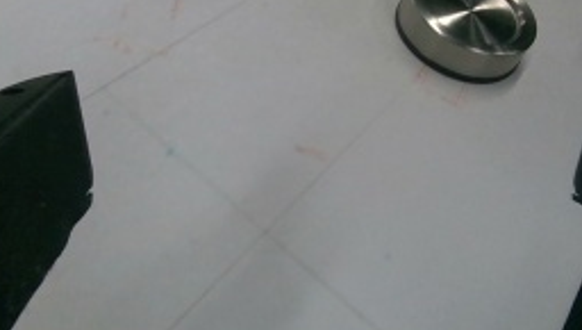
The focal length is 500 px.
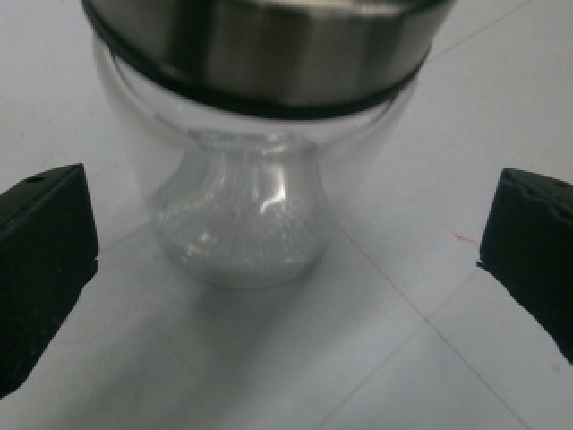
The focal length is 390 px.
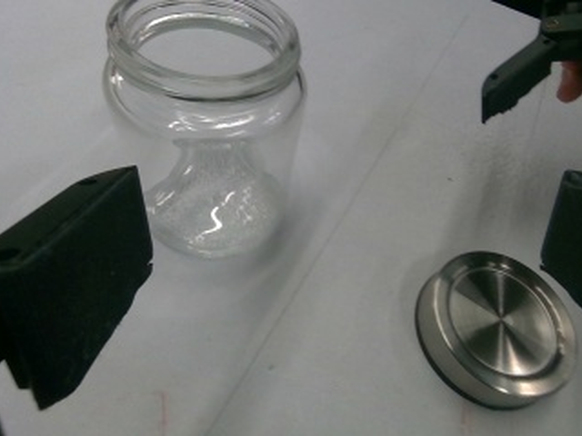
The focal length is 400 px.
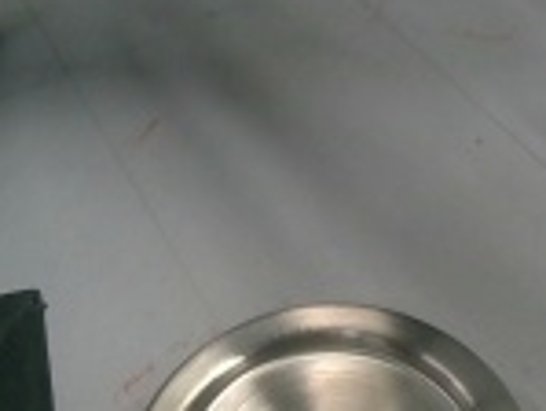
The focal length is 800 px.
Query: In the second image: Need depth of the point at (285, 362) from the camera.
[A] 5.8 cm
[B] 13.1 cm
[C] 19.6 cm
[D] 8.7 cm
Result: B
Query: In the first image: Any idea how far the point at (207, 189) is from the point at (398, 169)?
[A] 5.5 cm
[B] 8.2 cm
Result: B
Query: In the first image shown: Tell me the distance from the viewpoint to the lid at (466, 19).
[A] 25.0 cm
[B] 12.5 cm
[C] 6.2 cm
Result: A
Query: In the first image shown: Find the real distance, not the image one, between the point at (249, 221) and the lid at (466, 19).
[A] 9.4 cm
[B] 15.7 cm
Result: B
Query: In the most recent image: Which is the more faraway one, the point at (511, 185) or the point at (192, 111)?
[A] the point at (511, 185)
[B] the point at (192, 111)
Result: B
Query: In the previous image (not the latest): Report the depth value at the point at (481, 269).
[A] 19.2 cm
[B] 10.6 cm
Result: A
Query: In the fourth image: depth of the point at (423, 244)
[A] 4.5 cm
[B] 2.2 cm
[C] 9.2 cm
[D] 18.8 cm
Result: D
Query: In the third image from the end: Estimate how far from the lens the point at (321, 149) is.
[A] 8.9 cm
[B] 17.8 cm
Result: B
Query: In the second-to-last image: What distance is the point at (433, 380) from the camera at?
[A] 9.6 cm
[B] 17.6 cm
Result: B
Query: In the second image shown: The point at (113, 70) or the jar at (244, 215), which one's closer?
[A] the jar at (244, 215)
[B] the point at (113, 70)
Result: A
